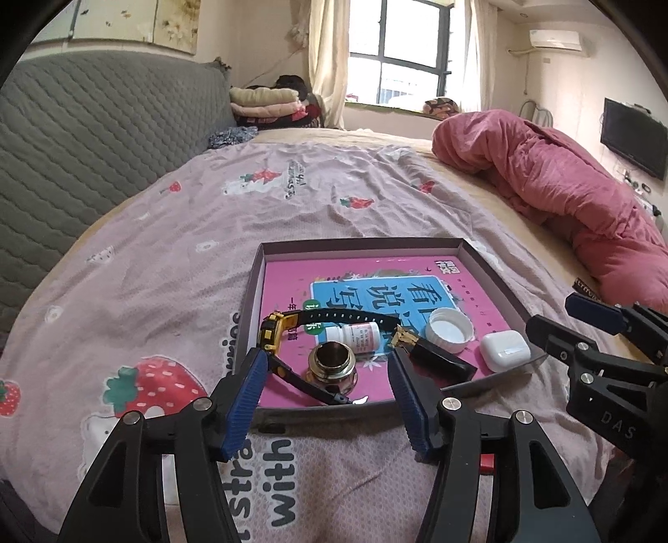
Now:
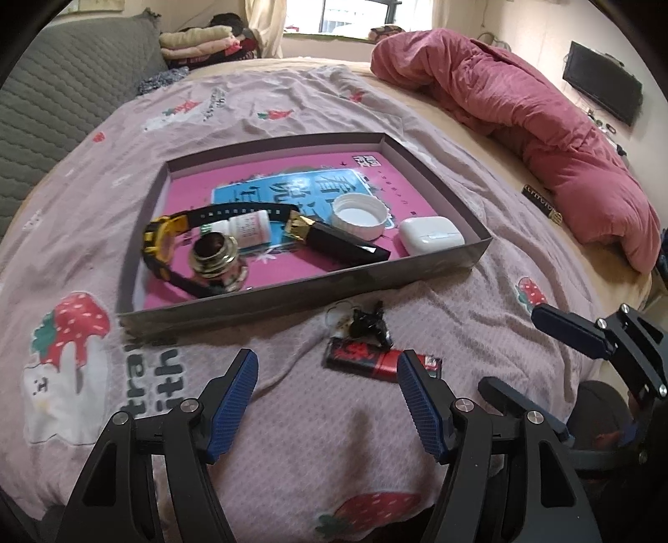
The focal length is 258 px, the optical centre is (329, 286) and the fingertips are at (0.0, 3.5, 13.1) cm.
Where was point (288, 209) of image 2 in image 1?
[392, 322]
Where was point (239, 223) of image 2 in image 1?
[354, 333]
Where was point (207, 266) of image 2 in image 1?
[328, 374]
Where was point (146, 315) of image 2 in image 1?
[270, 412]
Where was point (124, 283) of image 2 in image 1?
[239, 373]
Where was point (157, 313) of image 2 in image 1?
[281, 411]
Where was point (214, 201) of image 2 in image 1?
[315, 298]
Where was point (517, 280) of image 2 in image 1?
[567, 382]
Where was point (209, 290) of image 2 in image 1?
[331, 396]
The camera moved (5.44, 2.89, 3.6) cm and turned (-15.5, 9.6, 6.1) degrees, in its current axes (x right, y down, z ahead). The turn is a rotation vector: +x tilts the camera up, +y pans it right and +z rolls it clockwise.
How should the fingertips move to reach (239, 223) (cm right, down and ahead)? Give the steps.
Match in image 1: (354, 333)
Lens distortion: too large to triangulate
Depth by eye ≈ 18.6 cm
Right of the camera ≈ -7.0 cm
Down from the camera ≈ -4.9 cm
From the fingertips = (right, down, depth) - fingertips = (-7.0, -4.9, 18.6) - (0.0, 3.5, 13.1) = (-7.0, -8.4, 5.5) cm
If I closed now, would that point be between the fingertips? no
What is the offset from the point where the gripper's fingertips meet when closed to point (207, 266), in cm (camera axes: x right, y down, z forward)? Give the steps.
Match in image 1: (328, 374)
Lens distortion: too large to triangulate
Depth by eye ≈ 15.9 cm
Right of the camera ≈ -8.2 cm
Down from the camera ≈ -1.3 cm
From the fingertips = (right, down, depth) - fingertips = (-8.2, -1.3, 15.9) - (0.0, 3.5, 13.1) = (-8.2, -4.8, 2.8) cm
If I closed now, would that point be between the fingertips? no
